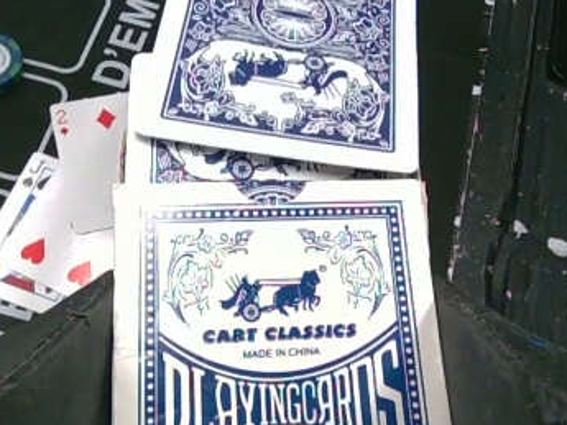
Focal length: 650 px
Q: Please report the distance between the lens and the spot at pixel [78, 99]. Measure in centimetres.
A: about 40 centimetres
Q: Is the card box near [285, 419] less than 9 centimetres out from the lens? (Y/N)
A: N
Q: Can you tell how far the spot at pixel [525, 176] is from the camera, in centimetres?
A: about 44 centimetres
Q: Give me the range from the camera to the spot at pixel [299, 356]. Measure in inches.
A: about 5 inches
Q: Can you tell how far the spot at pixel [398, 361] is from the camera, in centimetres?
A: about 12 centimetres
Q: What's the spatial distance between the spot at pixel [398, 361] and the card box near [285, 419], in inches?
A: about 1 inch
